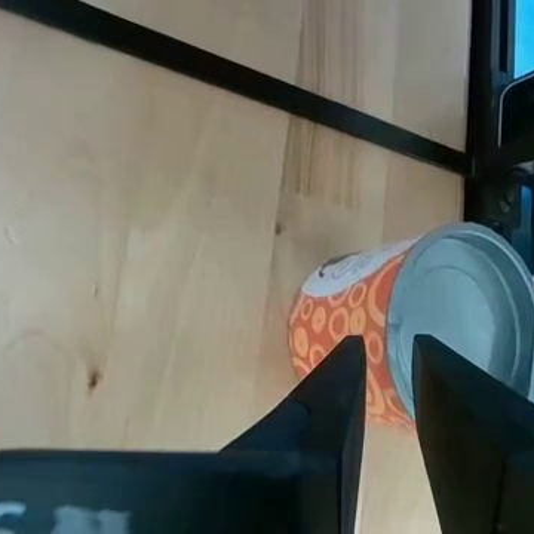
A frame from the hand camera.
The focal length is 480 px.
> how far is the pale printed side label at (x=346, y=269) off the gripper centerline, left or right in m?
left 0.008 metres
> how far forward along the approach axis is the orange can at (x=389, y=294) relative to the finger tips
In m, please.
0.018 metres
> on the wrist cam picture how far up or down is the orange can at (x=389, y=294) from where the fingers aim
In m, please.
up 0.008 metres
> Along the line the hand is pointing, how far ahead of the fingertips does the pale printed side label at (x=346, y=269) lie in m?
0.047 metres
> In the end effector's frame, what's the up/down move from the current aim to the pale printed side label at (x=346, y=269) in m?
up 0.004 metres
